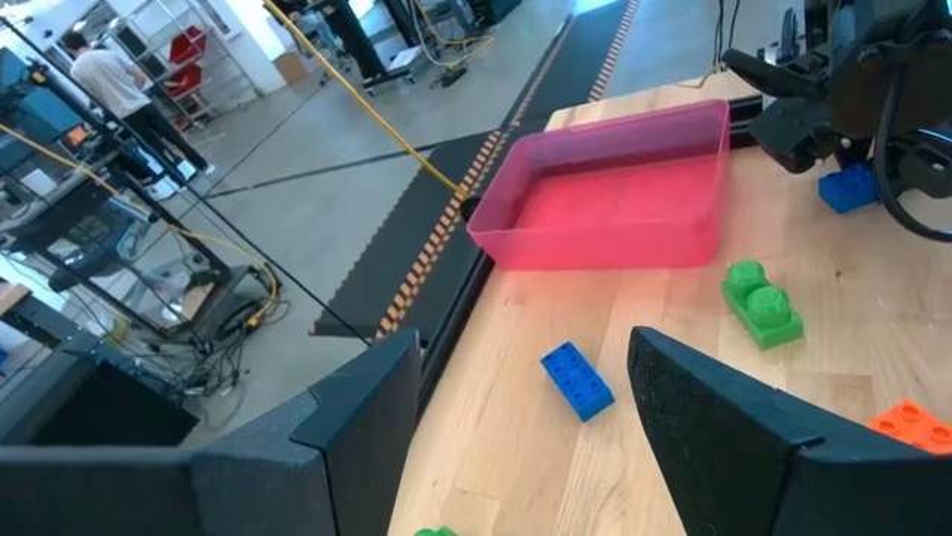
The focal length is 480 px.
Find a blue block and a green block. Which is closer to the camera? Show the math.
Blue block: pixel (576, 378), depth ≈ 39.4 cm
Green block: pixel (759, 302), depth ≈ 34.8 cm
Comparison: 34.8 < 39.4
Closer to the camera: green block
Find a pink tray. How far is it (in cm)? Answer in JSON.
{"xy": [603, 200], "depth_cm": 56.1}
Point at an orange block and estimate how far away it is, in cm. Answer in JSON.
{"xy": [908, 423], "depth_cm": 27.1}
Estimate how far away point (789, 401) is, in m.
0.069
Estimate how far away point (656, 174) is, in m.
0.549
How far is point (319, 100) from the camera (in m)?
5.283
